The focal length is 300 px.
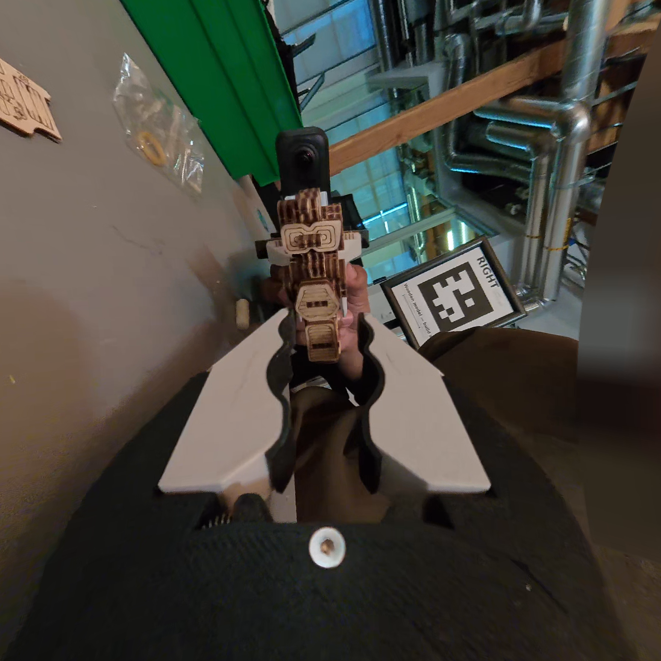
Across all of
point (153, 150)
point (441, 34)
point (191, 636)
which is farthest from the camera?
point (441, 34)

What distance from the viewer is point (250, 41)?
0.278 metres

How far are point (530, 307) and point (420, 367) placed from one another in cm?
333.3

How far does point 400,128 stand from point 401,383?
9.562 feet

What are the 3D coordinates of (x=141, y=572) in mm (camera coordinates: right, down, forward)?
(-29, 38, 46)

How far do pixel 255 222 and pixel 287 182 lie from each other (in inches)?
6.00

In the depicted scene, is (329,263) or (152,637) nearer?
(152,637)

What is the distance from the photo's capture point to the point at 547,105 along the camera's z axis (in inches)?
83.00

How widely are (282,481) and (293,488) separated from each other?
0.474 ft

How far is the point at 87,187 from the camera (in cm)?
13.1

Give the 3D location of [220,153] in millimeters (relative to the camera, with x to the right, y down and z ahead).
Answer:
(-124, -200, 353)

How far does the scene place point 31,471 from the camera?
73 millimetres

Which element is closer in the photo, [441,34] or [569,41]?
[569,41]

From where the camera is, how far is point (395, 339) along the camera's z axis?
110 mm

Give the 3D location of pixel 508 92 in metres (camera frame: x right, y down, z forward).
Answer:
(1.388, -1.836, 2.407)

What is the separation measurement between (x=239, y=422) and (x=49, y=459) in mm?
51

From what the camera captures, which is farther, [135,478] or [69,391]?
[69,391]

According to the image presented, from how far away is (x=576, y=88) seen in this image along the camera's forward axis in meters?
2.070

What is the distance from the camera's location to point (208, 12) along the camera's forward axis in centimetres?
25.9

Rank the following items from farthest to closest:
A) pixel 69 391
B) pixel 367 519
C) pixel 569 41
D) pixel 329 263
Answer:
pixel 569 41
pixel 367 519
pixel 329 263
pixel 69 391

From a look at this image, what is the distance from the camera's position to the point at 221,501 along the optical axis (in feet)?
0.202

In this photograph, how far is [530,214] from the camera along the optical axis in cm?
257.2

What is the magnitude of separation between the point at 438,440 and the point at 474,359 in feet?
0.967
